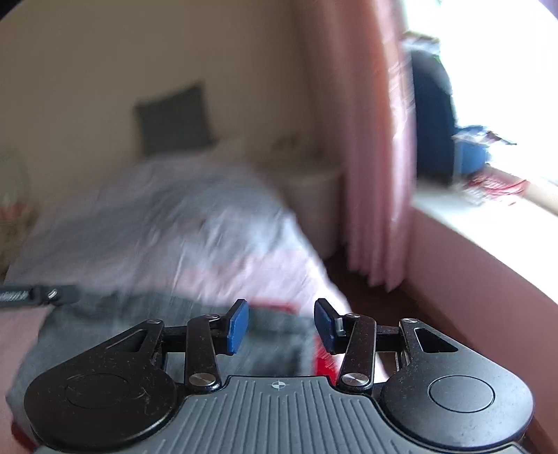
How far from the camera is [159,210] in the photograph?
0.90 meters

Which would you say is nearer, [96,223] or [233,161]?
[96,223]

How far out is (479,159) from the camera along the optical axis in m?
0.90

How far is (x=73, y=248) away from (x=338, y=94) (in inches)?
53.62

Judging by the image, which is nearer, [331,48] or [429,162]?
[331,48]

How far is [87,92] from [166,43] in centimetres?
57.1

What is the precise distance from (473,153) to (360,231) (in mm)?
690

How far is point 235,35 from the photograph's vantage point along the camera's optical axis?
1.13 metres

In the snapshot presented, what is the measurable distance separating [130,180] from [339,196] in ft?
3.45

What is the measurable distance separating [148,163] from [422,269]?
4.399ft

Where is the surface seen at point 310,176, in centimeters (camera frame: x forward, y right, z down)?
(124.2, 16.5, -29.4)

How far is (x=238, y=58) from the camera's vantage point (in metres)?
1.20

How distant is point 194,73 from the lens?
1197 mm

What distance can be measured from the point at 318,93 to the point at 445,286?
1.21 m

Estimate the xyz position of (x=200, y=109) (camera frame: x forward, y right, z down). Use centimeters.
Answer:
(125.3, -42.1, -69.3)

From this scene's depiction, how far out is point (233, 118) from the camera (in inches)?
53.94

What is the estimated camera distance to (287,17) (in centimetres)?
110.9

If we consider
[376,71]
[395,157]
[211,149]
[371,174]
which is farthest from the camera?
[211,149]

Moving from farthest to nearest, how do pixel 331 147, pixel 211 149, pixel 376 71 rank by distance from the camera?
pixel 331 147 → pixel 211 149 → pixel 376 71

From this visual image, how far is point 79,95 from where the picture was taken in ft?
3.48

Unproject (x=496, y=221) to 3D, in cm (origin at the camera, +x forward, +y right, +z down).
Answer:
(66.5, 77.2, -5.1)

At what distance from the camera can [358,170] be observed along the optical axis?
1.07 metres

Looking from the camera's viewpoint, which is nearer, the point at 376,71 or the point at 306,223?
the point at 376,71
